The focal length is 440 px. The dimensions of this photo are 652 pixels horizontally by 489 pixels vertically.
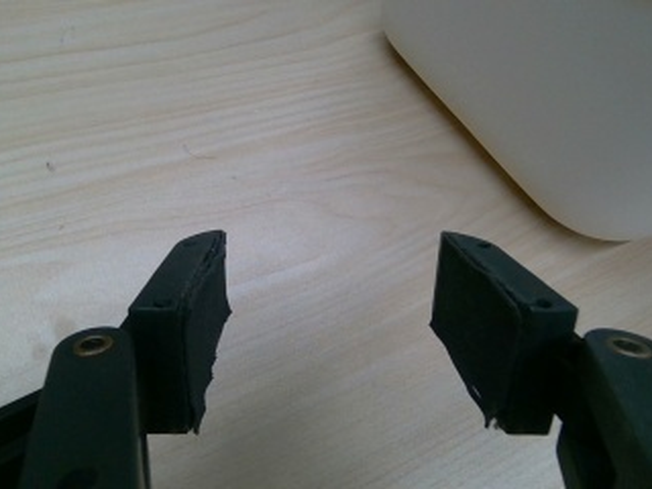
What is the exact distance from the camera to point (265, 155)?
181 mm

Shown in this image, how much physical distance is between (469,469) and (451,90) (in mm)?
148

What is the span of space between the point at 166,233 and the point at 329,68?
11.8 centimetres

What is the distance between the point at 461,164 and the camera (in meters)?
0.197

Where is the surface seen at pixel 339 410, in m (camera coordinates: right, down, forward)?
(0.004, 0.050, 0.134)

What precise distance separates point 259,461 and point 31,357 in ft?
0.245

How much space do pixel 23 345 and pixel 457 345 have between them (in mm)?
124

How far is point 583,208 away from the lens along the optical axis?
0.543 feet

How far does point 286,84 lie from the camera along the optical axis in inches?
8.11

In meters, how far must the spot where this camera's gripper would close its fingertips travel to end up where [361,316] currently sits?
0.042

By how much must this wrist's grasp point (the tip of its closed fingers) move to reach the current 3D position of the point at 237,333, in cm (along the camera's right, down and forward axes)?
(-3.0, 2.1, 2.7)

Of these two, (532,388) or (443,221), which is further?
(443,221)

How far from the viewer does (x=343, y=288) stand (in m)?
0.156

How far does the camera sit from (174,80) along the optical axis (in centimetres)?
19.6

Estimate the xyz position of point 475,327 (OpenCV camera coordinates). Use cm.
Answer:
(2.9, 1.6, 8.7)

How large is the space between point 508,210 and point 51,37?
0.220m

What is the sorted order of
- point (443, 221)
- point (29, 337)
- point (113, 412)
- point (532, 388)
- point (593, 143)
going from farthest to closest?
point (443, 221), point (593, 143), point (29, 337), point (532, 388), point (113, 412)

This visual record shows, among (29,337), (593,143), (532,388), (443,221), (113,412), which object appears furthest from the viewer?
(443,221)

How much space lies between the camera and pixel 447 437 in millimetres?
136

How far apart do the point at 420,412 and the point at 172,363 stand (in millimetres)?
92

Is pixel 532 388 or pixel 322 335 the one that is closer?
pixel 532 388

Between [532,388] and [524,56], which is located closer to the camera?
[532,388]

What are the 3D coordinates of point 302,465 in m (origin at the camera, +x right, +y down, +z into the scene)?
(-0.007, 0.063, 0.124)

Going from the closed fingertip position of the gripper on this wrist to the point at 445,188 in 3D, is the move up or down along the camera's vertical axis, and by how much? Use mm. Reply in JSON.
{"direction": "up", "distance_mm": 31}

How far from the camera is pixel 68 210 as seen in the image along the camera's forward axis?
6.03 inches

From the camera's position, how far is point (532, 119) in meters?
0.166

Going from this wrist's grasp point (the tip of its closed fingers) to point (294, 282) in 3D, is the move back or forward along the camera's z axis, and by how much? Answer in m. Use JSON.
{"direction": "forward", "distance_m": 0.040}
